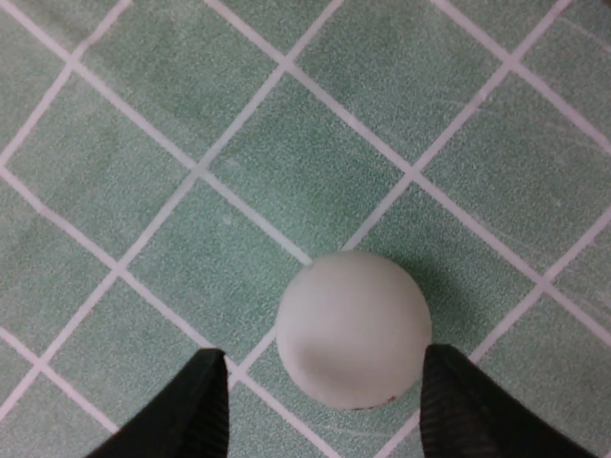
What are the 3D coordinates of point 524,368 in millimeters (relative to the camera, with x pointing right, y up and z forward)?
(64, -41, 172)

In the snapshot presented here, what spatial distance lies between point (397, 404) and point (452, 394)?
8.5cm

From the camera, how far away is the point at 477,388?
9.5cm

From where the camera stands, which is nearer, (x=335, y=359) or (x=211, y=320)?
(x=335, y=359)

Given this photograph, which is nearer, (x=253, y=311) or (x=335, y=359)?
(x=335, y=359)

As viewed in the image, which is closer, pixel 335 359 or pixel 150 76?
pixel 335 359

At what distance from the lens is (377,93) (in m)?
0.171

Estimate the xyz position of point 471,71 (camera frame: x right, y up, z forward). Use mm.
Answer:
(47, 45, 168)

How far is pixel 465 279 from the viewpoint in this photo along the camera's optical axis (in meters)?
0.171

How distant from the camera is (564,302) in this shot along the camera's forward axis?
0.169 m

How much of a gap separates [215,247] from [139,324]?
0.110 feet

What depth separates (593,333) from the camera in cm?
16.9

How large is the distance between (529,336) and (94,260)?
13.2 centimetres

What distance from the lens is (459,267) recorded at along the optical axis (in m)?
0.171

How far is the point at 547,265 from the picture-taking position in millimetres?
170

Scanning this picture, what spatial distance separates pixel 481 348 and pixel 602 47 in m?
0.091

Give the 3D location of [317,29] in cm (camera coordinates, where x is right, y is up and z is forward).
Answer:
(0.3, 5.8, 17.1)

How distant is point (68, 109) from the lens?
0.178 m

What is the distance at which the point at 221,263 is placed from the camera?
178 millimetres

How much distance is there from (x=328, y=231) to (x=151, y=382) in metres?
0.072

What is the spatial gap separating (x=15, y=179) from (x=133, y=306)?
53mm
